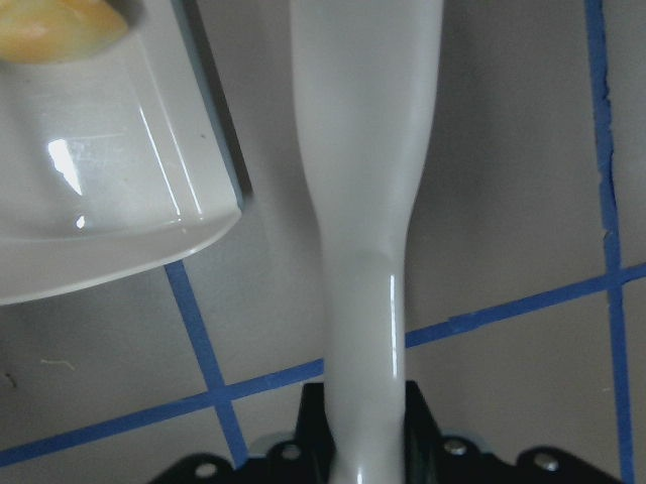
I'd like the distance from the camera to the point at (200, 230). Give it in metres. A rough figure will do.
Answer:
About 0.24m.
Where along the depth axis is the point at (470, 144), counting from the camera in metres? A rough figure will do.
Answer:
About 0.24m.
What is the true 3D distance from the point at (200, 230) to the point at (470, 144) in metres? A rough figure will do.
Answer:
About 0.15m.
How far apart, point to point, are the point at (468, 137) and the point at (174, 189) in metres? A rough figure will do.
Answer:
About 0.15m.
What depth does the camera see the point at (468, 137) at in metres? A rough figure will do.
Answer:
About 0.24m.
